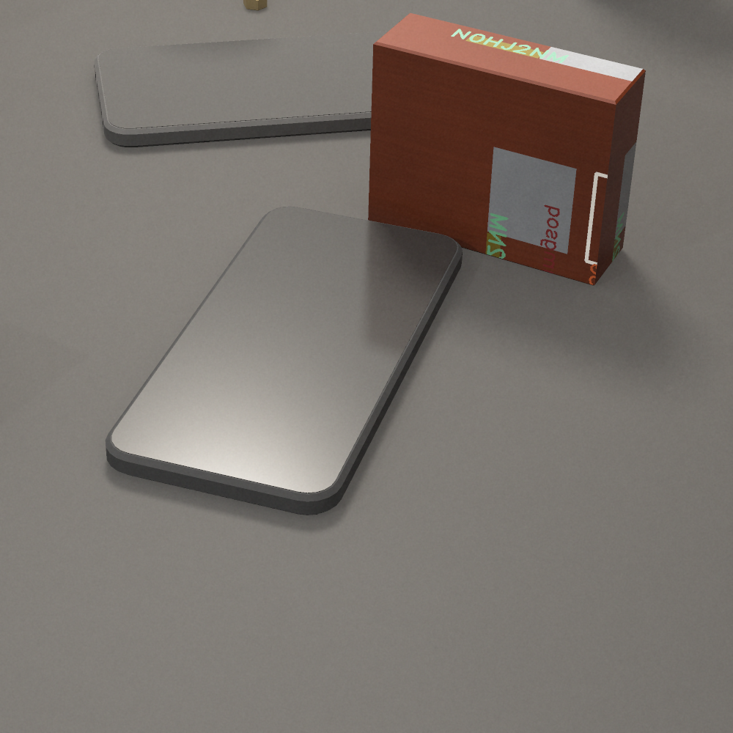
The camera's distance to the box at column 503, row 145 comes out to 61 centimeters.
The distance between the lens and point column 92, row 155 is 69 centimeters.
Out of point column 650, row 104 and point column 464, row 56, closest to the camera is point column 464, row 56.
